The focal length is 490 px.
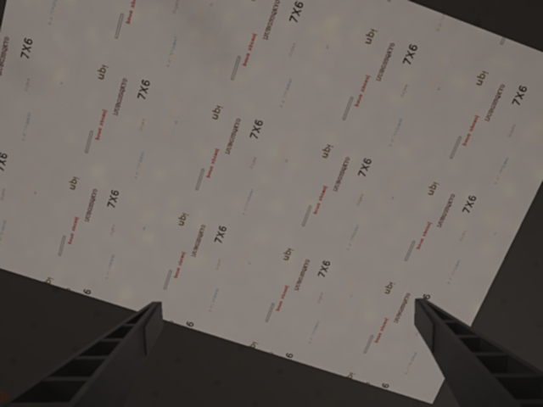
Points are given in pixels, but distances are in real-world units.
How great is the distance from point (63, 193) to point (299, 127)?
13.5 centimetres

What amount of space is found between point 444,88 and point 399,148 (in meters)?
0.038

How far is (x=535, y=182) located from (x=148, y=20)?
8.82 inches

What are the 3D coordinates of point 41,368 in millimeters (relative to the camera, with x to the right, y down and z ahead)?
(-140, 100, 297)

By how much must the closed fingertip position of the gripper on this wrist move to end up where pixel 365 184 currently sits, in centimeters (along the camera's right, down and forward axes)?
(4.6, -4.8, 10.1)

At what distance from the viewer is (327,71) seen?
0.254 metres

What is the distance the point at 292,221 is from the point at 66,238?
128 millimetres

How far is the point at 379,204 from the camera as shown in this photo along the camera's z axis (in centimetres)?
27.2

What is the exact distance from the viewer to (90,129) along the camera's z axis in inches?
10.30

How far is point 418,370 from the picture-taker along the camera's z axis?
11.68 inches

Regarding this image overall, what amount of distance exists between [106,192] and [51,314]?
0.083 m

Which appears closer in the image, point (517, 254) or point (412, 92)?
point (412, 92)

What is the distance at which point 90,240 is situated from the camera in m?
0.277

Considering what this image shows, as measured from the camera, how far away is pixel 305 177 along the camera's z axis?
0.268m

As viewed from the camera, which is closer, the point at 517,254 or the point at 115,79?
the point at 115,79

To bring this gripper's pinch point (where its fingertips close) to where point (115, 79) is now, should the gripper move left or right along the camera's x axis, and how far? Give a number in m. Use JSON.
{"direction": "left", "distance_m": 0.087}

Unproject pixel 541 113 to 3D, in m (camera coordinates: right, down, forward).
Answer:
(0.144, -0.048, 0.259)

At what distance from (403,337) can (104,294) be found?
17.8 cm

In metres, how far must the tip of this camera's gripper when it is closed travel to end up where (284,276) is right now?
0.114

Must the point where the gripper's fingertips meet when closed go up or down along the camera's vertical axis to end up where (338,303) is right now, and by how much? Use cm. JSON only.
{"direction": "down", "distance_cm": 2.1}

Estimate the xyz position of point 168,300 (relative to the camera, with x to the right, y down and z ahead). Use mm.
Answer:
(-60, 57, 286)

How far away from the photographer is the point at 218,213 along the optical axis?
273 millimetres

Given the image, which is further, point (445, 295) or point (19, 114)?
point (445, 295)

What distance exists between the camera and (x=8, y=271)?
282 millimetres

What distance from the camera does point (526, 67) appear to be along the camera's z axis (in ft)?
0.833
